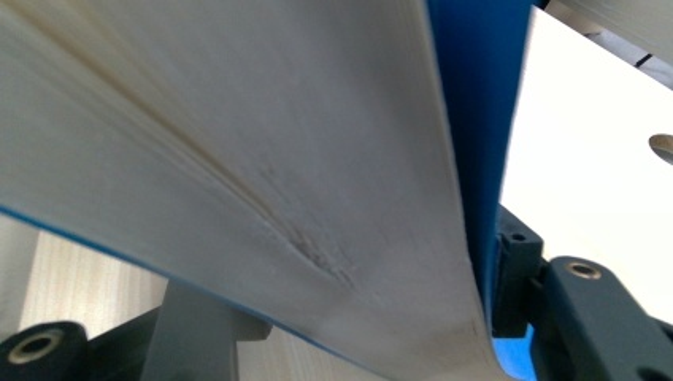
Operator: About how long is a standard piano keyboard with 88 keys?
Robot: A standard 88-key piano keyboard is about 1.2 metres long.
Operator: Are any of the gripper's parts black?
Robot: Yes, some are black.
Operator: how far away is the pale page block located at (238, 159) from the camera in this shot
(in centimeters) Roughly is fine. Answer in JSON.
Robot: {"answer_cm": 5}
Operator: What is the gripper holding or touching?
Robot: What looks like a thick blue-covered book.
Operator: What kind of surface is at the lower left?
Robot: It is a pale surface with a light wood-grain look.
